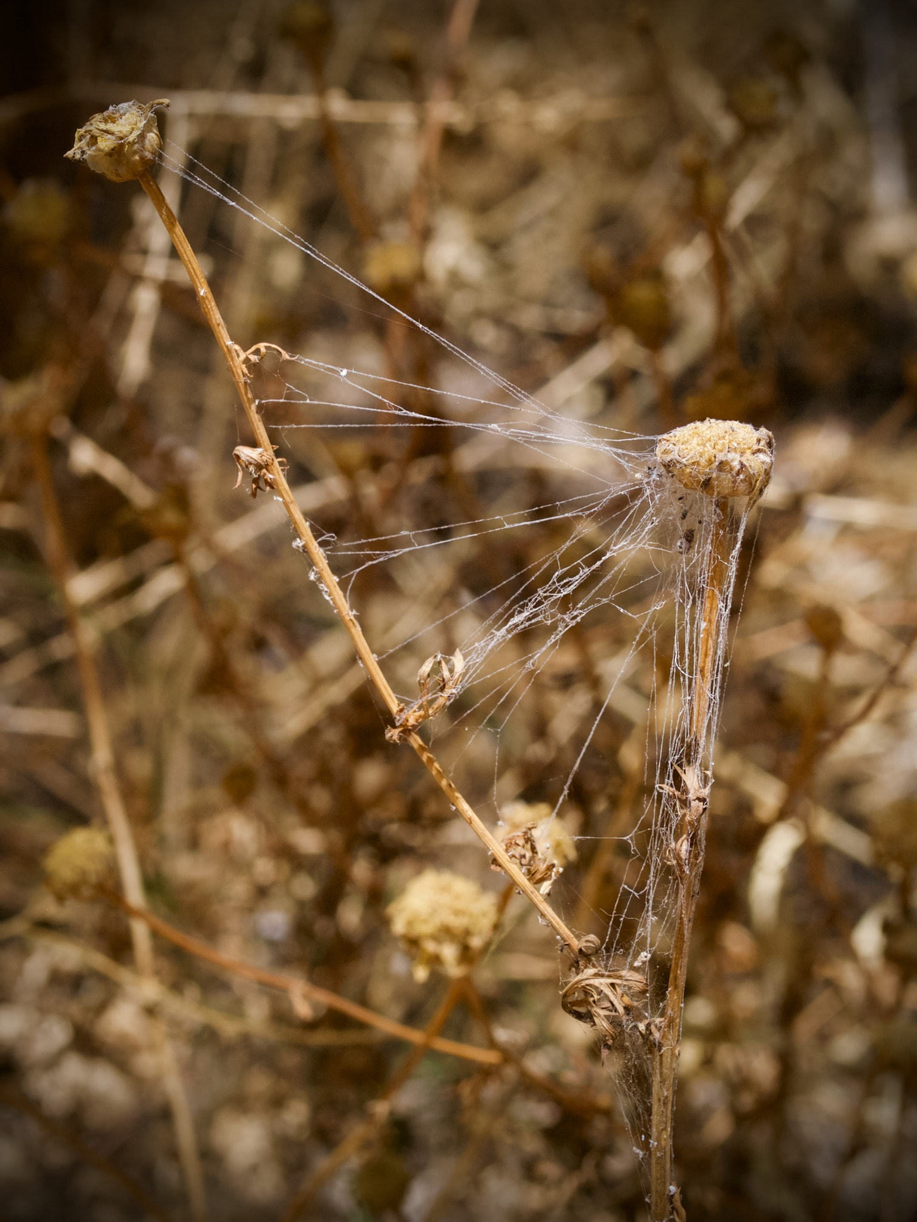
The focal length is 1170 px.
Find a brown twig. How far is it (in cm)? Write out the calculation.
Position in the image: (322, 561)
Edge pixels: (138, 176), (572, 946)
Apparent size = √((572 − 138)² + (946 − 176)²) = 884 px
Real size ≈ 7.8 cm
Distance from the camera = focal length × real size / apparent size = 1170 × 7.8 / 884 = 10.3 cm
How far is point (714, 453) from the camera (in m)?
0.10
